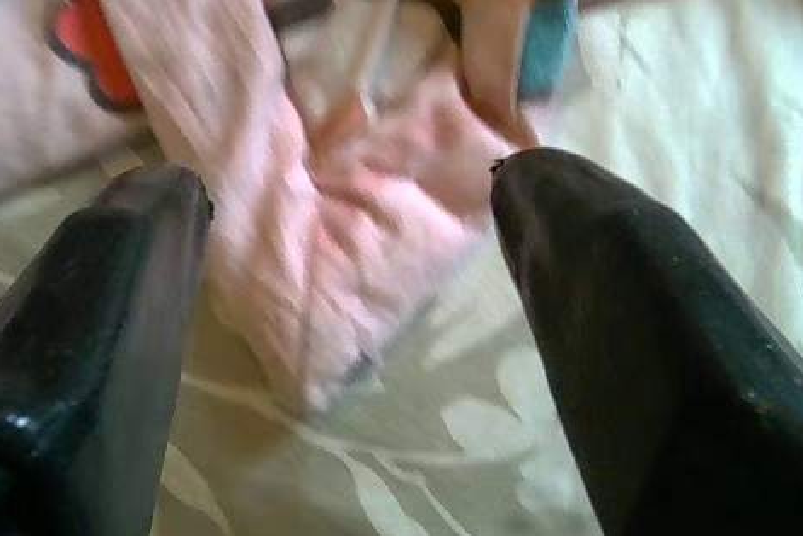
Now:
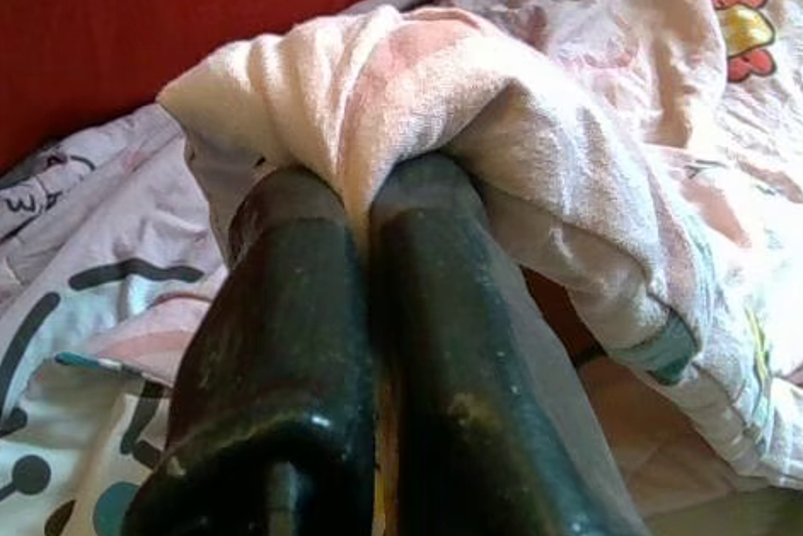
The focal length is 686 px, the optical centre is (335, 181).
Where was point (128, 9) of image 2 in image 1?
out of view
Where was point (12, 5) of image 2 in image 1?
out of view
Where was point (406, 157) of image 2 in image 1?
moved
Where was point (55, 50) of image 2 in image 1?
out of view
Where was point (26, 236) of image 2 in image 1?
out of view
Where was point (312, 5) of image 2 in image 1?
out of view
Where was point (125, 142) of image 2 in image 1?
out of view
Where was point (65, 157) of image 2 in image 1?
out of view
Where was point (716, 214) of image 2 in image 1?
out of view
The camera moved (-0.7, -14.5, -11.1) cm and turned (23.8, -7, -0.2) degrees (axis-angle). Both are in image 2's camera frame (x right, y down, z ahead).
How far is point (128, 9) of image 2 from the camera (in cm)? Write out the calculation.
In image 1: out of view, so can't triangulate
Depth ≈ 42.7 cm
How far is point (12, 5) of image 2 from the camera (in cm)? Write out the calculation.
In image 1: out of view, so can't triangulate
Depth ≈ 36.7 cm
